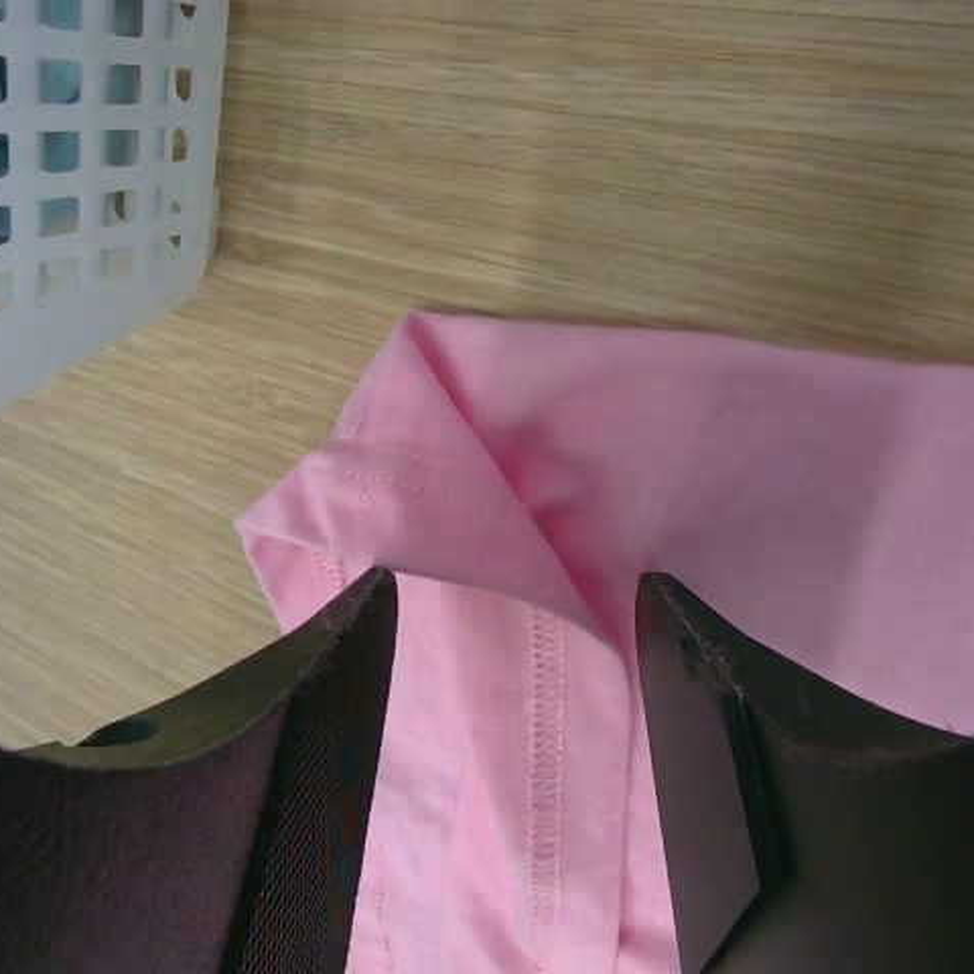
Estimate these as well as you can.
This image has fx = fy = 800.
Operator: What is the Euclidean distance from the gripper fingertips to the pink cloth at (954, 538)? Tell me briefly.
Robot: Distance from the claw tips to the pink cloth at (954, 538) is estimated at 0.074 m.
